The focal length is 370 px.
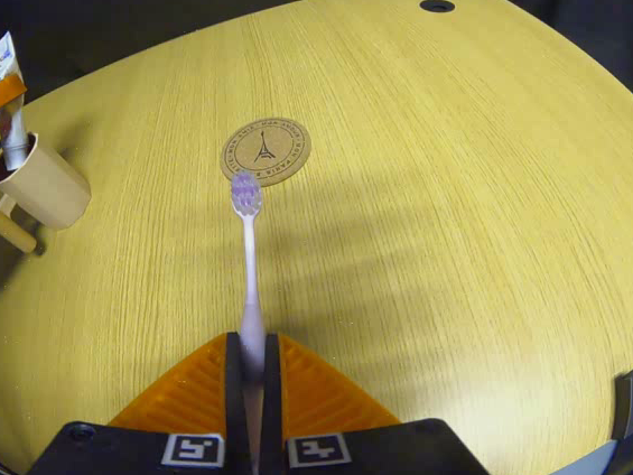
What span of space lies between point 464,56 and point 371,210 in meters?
0.262

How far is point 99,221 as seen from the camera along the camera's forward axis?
1.084 feet

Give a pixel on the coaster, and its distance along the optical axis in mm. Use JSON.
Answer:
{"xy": [266, 150], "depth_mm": 336}

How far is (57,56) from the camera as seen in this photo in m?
0.435

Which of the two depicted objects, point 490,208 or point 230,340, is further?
point 490,208

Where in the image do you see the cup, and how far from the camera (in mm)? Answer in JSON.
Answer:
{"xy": [44, 184], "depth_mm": 281}

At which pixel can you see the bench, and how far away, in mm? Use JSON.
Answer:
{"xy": [483, 220], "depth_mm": 260}

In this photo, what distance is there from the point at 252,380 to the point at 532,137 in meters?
0.321

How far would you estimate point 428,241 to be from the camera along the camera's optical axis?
0.857 feet

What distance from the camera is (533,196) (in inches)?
10.19

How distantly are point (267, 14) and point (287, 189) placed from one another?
0.421 m

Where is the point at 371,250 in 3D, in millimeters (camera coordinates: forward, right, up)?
(268, 41, -12)

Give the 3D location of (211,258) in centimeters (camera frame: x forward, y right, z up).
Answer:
(28.7, -8.6, -2.1)

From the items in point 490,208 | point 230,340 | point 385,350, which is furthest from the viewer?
point 490,208

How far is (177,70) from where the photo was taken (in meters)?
0.460

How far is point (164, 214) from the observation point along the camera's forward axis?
0.320m

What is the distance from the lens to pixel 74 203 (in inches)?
12.82

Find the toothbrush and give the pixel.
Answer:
(248, 264)

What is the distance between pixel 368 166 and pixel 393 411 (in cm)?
22.1

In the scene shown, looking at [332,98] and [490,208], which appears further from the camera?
[332,98]

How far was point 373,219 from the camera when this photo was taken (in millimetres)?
280
